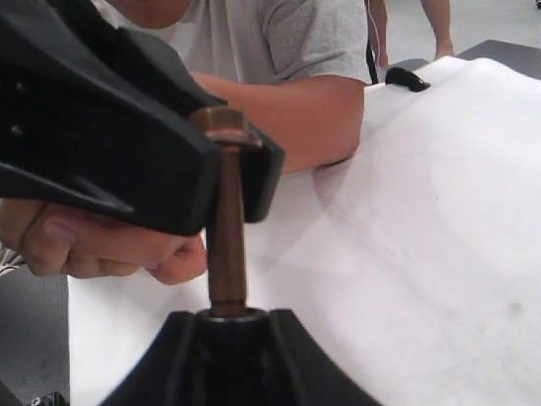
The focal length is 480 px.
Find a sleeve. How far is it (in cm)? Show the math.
Location: (317, 36)
Edge pixels: (268, 40), (367, 40)
Span in the image = 367 - 268 = 99 px
Real span: about 10.7 cm
Depth = focal length * real span / span in the image = 480 * 10.7 / 99 = 51.9 cm
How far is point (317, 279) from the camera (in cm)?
42.8
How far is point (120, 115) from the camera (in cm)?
11.7
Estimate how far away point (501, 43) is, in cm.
67.2
